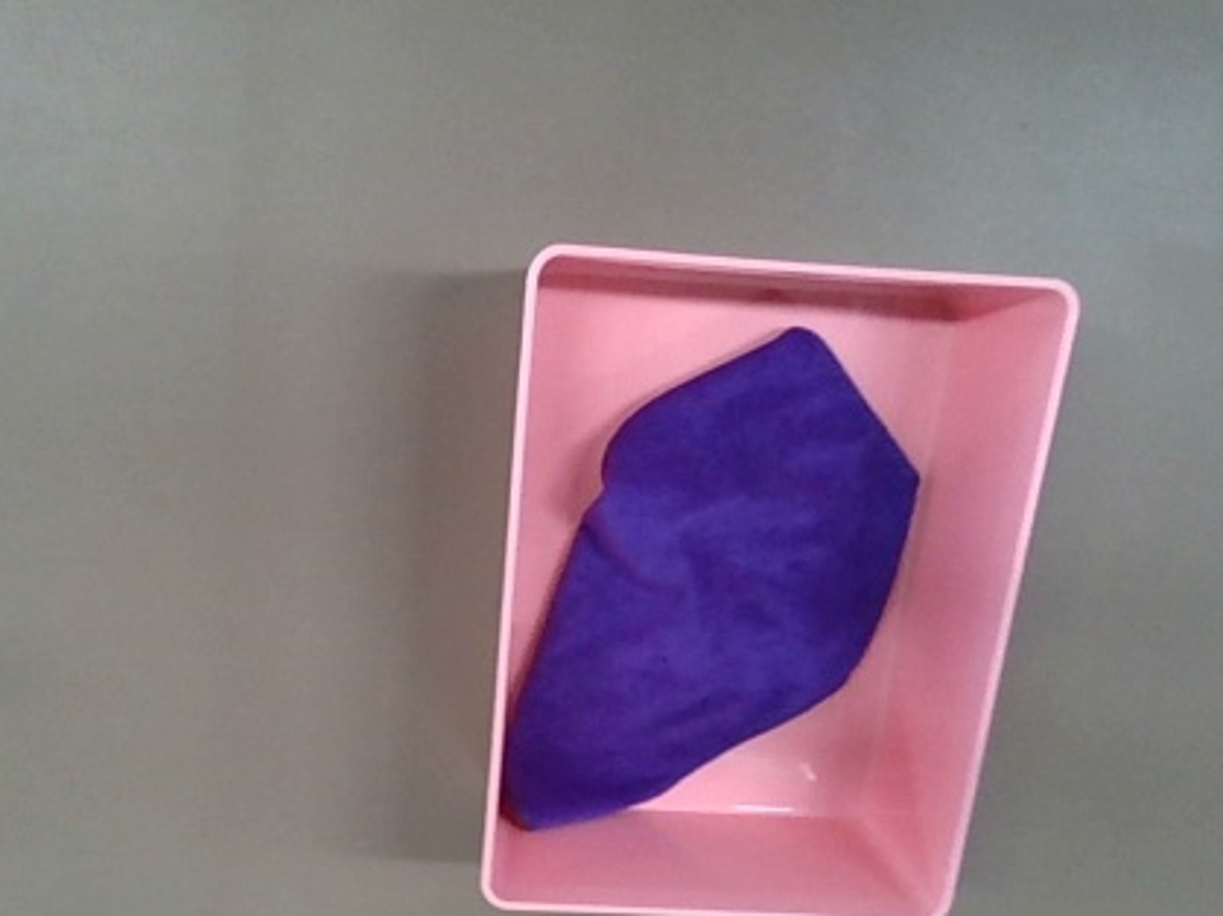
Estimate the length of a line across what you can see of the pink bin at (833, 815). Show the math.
Real size: about 25.2 cm
Opposite edges: (507, 573), (1011, 611)
Apparent size = sqrt((1011 - 507)^2 + (611 - 573)^2) = 505 px
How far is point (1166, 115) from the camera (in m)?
0.56
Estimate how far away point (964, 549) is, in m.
0.57
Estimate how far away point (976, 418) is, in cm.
56.4
